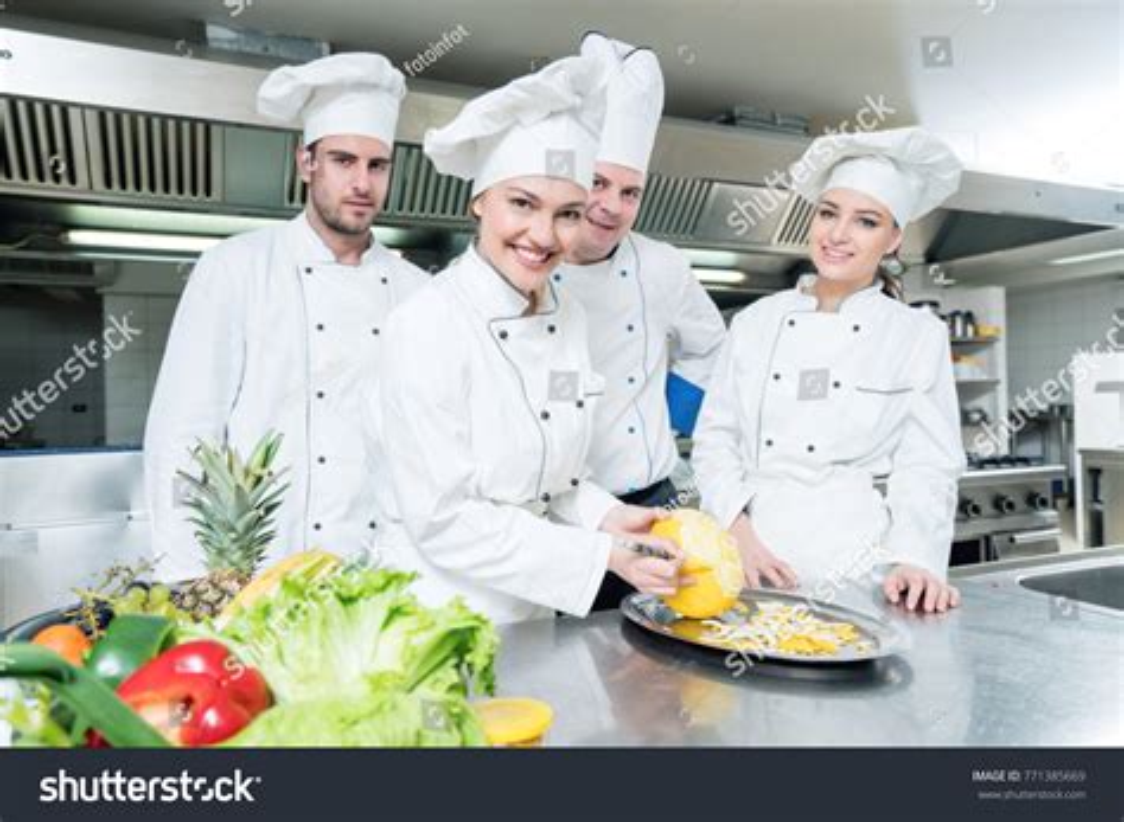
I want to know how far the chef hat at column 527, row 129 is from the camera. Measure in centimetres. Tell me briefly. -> The camera sees the chef hat at column 527, row 129 at a depth of 167.7 cm.
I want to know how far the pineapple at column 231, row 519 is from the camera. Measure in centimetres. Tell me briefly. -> The camera sees the pineapple at column 231, row 519 at a depth of 160.7 cm.
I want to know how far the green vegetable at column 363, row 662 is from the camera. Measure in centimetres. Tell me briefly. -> The camera sees the green vegetable at column 363, row 662 at a depth of 108.7 cm.
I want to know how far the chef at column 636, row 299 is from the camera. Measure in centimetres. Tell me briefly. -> The camera sees the chef at column 636, row 299 at a depth of 222.6 cm.
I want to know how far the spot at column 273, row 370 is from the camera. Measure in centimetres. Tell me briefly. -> The camera sees the spot at column 273, row 370 at a depth of 230.8 cm.
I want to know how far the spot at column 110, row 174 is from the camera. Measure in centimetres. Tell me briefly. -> The camera sees the spot at column 110, row 174 at a depth of 301.8 cm.
